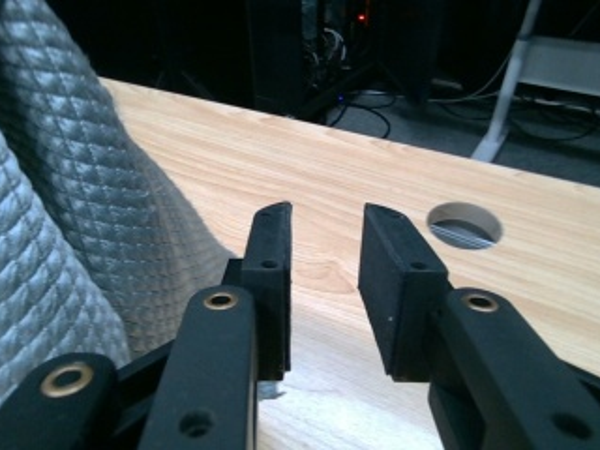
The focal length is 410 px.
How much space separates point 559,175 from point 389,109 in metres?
0.707

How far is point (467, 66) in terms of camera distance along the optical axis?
1736mm

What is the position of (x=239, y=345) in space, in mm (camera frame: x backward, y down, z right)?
(-59, 18, -9)

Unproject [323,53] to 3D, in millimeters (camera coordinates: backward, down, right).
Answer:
(-1637, -691, 94)

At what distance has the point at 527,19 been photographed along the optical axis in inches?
47.40

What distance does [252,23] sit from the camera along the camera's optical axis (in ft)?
4.332

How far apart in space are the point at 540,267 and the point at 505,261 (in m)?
0.020

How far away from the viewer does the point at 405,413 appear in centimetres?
19.1

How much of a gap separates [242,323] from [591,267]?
264 millimetres

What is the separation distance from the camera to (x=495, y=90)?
1684 millimetres

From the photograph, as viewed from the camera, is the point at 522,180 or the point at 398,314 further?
the point at 522,180

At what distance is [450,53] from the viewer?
1764 mm

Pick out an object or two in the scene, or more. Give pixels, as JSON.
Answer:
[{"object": "cloth", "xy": [17, 188]}]

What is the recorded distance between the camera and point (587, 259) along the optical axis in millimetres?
256

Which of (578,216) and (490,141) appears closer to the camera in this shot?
(578,216)

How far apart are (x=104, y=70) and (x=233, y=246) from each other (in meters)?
1.333

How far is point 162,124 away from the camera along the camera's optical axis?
426mm

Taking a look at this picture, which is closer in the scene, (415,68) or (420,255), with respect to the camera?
(420,255)
